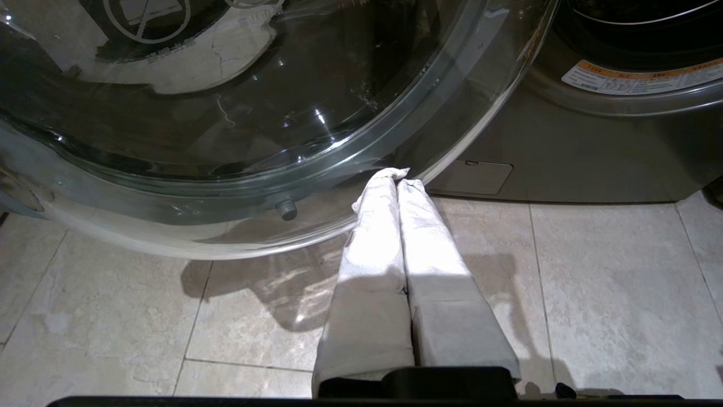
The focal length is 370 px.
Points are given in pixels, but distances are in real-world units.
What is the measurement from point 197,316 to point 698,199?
1.13 m

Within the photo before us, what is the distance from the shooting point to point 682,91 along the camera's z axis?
0.56 metres

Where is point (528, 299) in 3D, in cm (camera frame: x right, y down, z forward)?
(33.3, 18.0, 72.1)

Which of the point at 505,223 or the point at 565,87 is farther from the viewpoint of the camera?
the point at 505,223

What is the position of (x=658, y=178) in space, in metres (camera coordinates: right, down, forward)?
(0.600, -0.062, 0.727)

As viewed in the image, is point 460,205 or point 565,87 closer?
point 565,87

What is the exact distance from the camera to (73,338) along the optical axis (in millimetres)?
691

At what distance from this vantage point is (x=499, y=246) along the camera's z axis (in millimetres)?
778

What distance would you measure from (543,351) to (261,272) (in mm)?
565

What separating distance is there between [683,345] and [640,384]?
0.410 ft

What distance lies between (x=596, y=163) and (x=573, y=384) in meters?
0.41

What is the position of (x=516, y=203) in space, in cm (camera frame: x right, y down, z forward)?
(35.6, -1.2, 83.0)

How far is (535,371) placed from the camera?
657 millimetres

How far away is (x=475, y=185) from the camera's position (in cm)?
77.2

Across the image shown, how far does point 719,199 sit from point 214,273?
111.1 cm

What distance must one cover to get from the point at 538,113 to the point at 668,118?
20.9cm

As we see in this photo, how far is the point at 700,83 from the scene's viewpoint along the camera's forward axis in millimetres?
552

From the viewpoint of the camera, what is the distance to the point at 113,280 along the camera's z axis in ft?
2.45

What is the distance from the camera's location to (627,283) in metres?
0.74

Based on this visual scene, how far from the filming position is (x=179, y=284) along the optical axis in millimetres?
742
